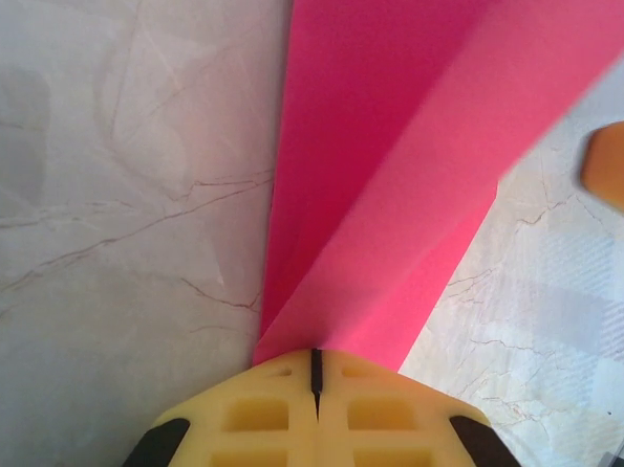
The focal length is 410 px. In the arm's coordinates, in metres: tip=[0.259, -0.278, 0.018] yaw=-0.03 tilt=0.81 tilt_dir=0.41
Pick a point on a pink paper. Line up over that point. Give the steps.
Pink paper: at (363, 162)
Spot straight below the gripper: (306, 366)
Offset right in the picture ≈ 0.002 m
Offset up in the picture ≈ 0.047 m
Picture right, in the arm's axes = (cos(yaw), sin(yaw)) = (cos(-0.03), sin(-0.03)) = (1.000, -0.030)
Picture up, in the arm's axes = (-sin(yaw), cos(yaw)) = (0.030, 1.000)
Move = offset right * picture right + offset up * picture up = 0.002 * (1.000, -0.030) + 0.047 * (0.030, 1.000) = (0.003, 0.047) m
Target = tip + move = (0.259, -0.278) + (0.003, 0.047) = (0.262, -0.231) m
Distance to move = sqrt(0.003^2 + 0.047^2) = 0.047 m
Already lined up (within 0.02 m)? 0.047 >= 0.02, so no
